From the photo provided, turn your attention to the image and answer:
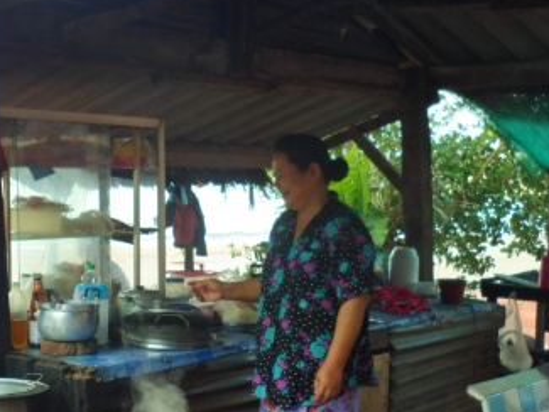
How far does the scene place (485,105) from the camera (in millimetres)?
7379

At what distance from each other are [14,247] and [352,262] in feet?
7.81

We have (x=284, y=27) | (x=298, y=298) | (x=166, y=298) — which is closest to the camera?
(x=298, y=298)

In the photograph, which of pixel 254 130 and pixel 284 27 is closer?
pixel 284 27

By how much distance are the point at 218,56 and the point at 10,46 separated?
1.50 meters

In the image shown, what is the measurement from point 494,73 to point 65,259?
379 cm

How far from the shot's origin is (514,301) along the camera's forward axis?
676cm

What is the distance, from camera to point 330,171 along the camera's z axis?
3.97 meters

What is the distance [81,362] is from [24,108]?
199 centimetres

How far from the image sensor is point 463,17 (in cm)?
637

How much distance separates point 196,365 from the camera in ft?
13.8

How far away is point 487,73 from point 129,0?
3.26 m

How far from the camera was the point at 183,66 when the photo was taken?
5.16m

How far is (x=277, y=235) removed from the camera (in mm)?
4064

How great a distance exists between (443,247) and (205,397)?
9.05 metres

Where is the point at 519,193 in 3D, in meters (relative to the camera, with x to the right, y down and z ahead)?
(3.71, -0.16, 12.79)

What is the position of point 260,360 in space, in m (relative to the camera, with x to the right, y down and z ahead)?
(-0.07, 0.78, 3.97)

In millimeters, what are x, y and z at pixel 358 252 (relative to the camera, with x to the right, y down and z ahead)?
(392, 223, 3819)

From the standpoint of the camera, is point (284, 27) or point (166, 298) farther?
point (284, 27)

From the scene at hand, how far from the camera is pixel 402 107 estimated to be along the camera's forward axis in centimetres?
725

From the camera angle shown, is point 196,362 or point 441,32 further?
point 441,32

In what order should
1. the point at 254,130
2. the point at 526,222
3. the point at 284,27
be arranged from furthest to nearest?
the point at 526,222 → the point at 254,130 → the point at 284,27

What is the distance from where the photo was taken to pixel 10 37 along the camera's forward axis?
4.18 meters
